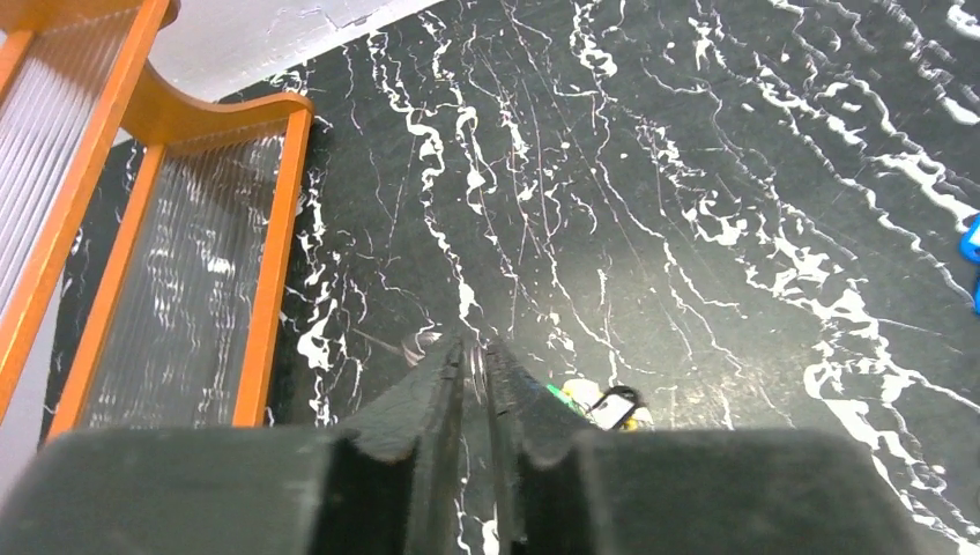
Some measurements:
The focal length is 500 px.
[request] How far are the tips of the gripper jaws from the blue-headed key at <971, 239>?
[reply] I estimate 34.1 centimetres.
